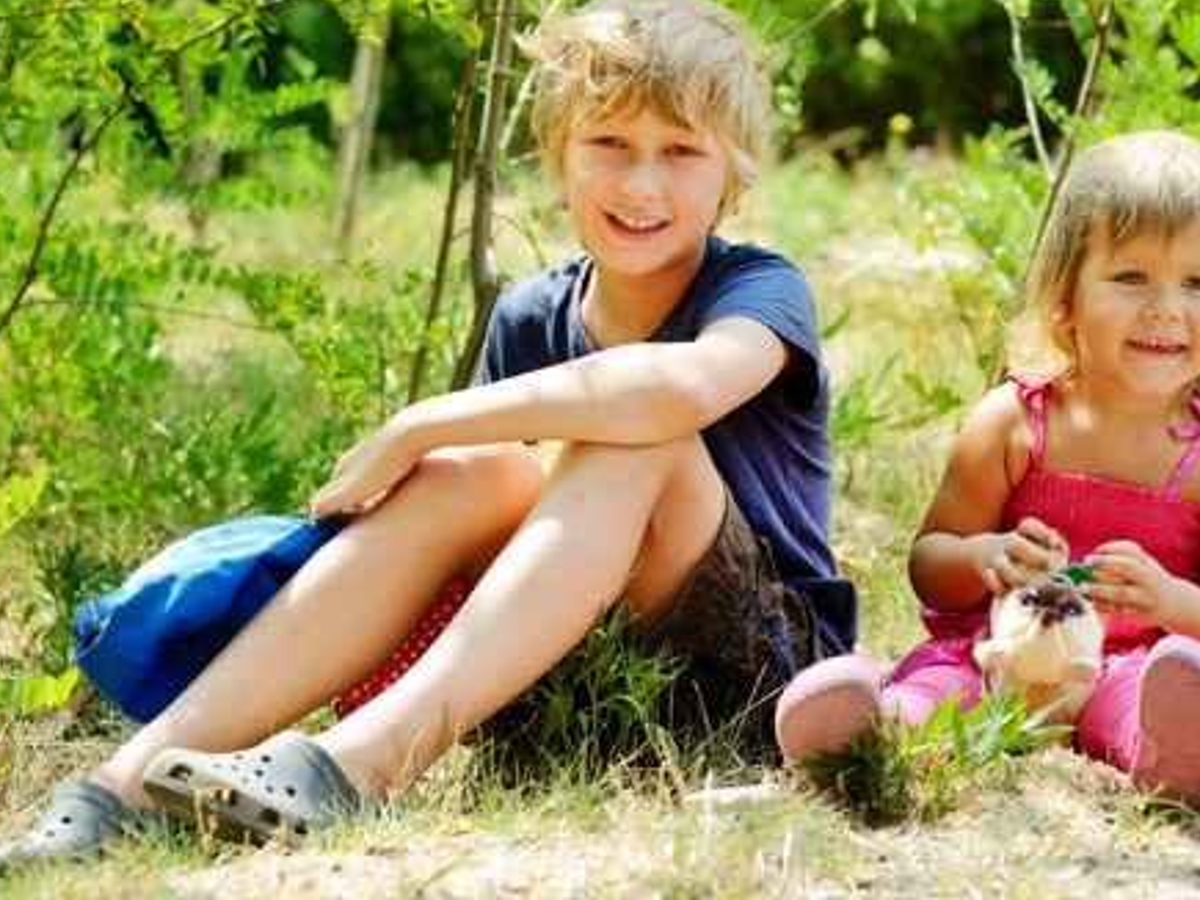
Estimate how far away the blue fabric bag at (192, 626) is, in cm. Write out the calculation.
Endpoints: (343, 513), (136, 722)
Actual size ~ 35.1 cm
Size in the image = sqrt((343 - 136)**2 + (722 - 513)**2) = 294 px
Focal length ~ 1740 px
Distance = focal length * actual size / size in the image = 1740 * 35.1 / 294 = 207.7 cm
